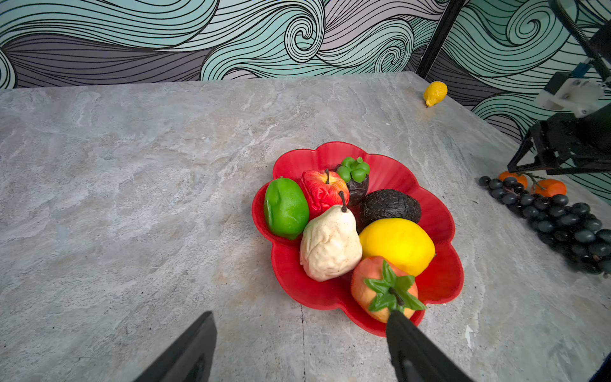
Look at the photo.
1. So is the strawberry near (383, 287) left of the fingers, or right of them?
right
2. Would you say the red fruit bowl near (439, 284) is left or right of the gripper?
right
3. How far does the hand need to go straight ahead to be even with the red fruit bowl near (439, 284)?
10.4 centimetres
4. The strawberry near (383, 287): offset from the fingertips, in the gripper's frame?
right 7.4 centimetres; down 6.2 centimetres; forward 7.2 centimetres
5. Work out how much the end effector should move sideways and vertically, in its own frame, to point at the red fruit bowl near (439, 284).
right 15.2 centimetres; down 9.5 centimetres
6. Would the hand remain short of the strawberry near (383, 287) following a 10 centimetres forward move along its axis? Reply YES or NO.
NO
